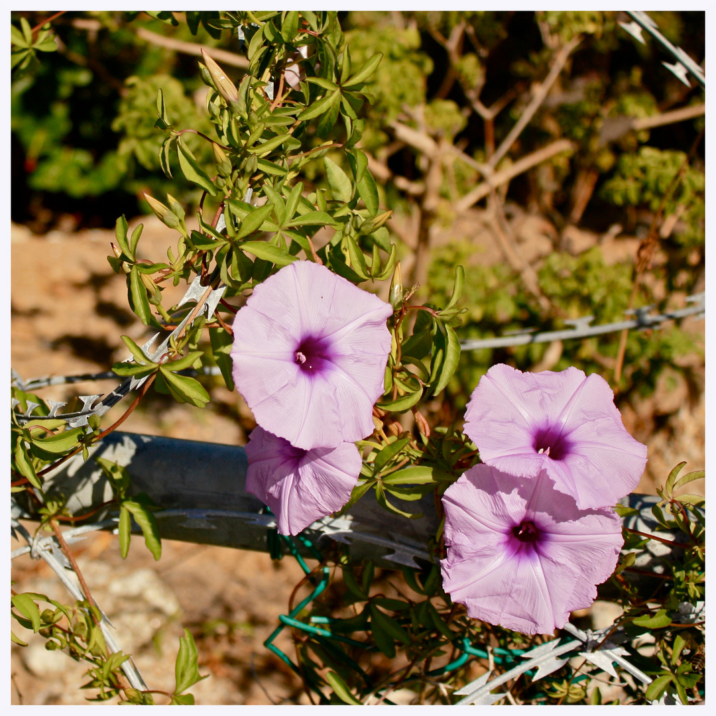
<question>depth check: the pink morning glory flower seen at (311,356) vs the grey metal rail, which is farther</question>
<answer>Farther: the grey metal rail</answer>
<question>Measure how far the spot at (160,487) and the pink morning glory flower seen at (311,356) are from each other.</question>
<answer>12.4 centimeters</answer>
<question>Compare the spot at (362,309) with the spot at (160,487): which one is closer to the camera?</question>
<answer>The closer one is the spot at (362,309).</answer>
